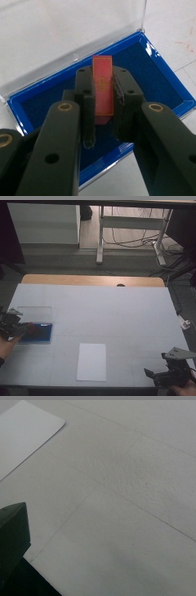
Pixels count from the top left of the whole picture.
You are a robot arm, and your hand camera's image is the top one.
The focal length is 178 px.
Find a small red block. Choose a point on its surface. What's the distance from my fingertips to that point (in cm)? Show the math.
Where the fingertips would meet: at (96, 90), depth ≈ 10.8 cm
Small red block: at (103, 87), depth ≈ 10.5 cm
Ahead = object depth - fingertip depth = 10.5 - 10.8 = -0.3 cm
Right of the fingertips ≈ 0.4 cm
Down from the fingertips ≈ -0.1 cm
Distance = √(ahead² + right² + down²) = √((-0.3)² + 0.4² + (-0.1)²) = 0.5 cm
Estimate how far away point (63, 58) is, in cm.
16.7
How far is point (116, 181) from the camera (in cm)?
13.9
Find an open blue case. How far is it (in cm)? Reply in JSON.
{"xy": [160, 87], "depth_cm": 15.0}
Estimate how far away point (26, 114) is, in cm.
13.4
